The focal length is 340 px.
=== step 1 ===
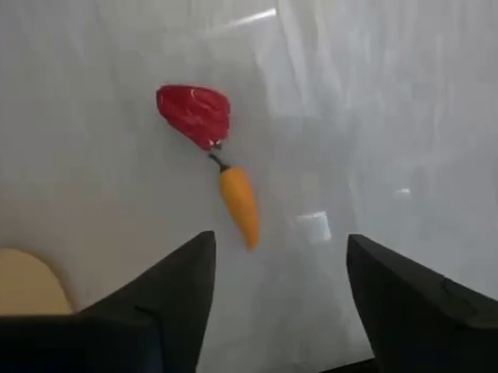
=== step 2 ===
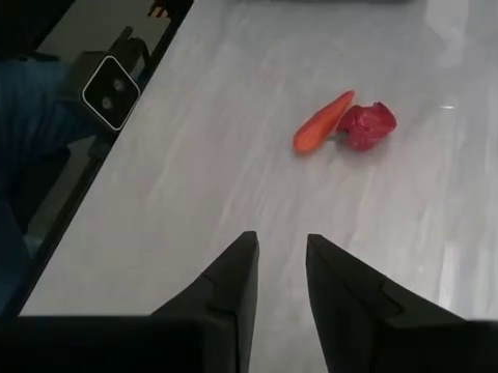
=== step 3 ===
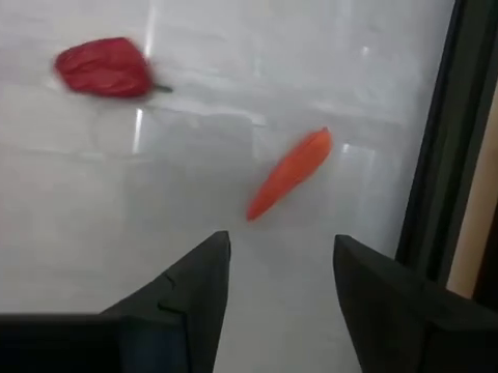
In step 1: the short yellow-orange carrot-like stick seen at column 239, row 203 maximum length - 51 mm.
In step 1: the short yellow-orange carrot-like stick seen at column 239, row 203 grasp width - 17 mm.
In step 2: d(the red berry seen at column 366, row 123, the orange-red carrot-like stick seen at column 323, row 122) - 29 mm.
